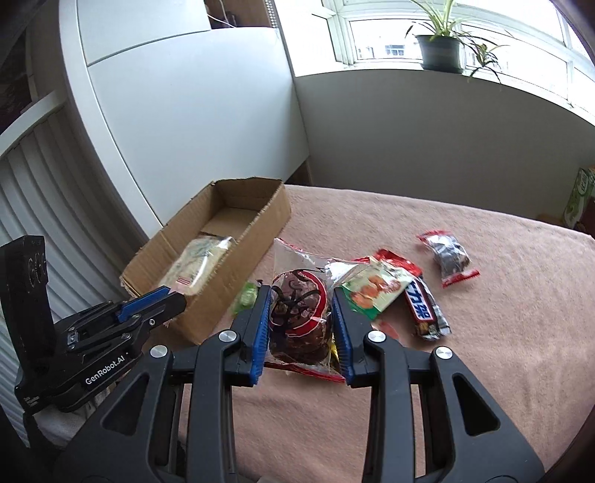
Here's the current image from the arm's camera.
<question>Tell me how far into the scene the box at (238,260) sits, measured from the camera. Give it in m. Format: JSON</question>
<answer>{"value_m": 0.262}</answer>
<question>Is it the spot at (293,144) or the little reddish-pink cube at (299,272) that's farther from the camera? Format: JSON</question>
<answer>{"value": null}</answer>
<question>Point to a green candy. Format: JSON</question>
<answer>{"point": [246, 295]}</answer>
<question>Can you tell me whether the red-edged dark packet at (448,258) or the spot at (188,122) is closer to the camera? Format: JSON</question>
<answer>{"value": "red-edged dark packet at (448,258)"}</answer>
